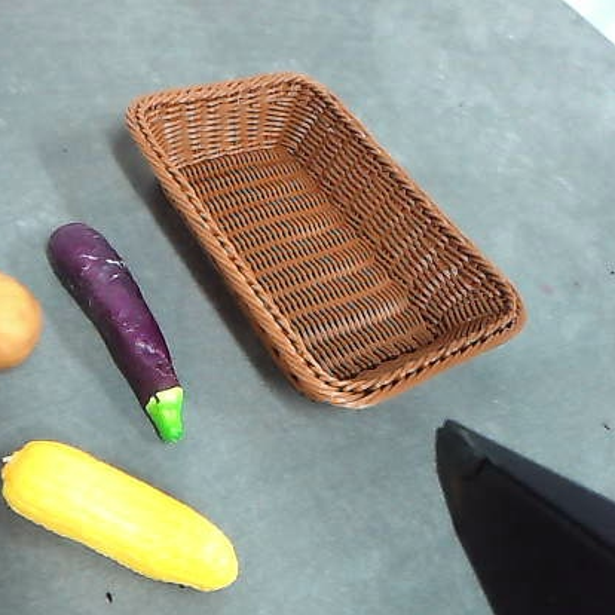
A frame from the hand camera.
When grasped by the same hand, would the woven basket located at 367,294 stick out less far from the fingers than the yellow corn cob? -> no
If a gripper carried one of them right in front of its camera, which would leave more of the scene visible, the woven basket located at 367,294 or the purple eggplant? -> the purple eggplant
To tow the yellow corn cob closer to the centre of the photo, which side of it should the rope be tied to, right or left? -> right
